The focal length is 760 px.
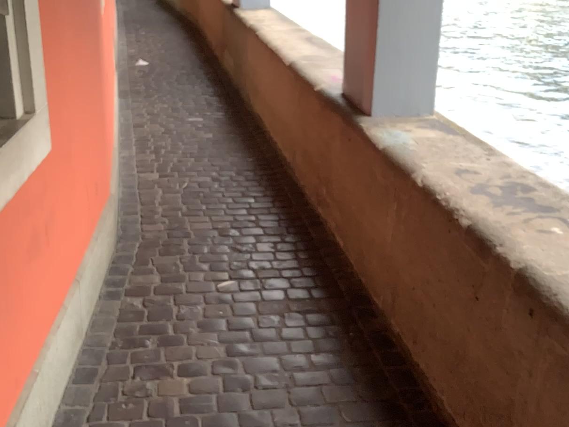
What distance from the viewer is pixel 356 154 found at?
308 cm

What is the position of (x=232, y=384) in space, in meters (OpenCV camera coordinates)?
(-0.16, 0.53, 2.34)

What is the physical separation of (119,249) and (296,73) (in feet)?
5.07

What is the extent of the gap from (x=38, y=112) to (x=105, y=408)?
34.7 inches

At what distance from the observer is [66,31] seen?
230cm

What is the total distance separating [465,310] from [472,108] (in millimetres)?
1187

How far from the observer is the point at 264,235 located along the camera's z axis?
3409 millimetres

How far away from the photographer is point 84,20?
2547 millimetres

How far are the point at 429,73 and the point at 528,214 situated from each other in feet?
3.80

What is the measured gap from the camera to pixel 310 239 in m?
3.39

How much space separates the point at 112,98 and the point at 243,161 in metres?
1.18

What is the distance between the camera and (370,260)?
296cm

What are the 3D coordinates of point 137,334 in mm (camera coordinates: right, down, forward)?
(-506, 417, 2597)

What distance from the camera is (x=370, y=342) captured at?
8.53ft

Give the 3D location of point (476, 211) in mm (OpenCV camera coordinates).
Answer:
(533, -7, 2119)

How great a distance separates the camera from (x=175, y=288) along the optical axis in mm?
2918

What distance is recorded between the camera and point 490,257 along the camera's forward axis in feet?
6.31

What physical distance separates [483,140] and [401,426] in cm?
114
